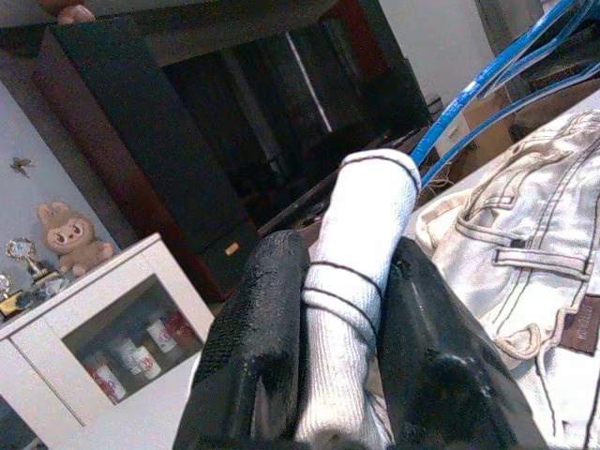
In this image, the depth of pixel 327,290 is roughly 73 millimeters.
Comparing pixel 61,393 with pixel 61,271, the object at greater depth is pixel 61,271.
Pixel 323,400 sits 64 millimeters from the camera.
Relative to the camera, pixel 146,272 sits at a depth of 951 millimeters.
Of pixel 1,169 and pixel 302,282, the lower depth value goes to pixel 302,282.
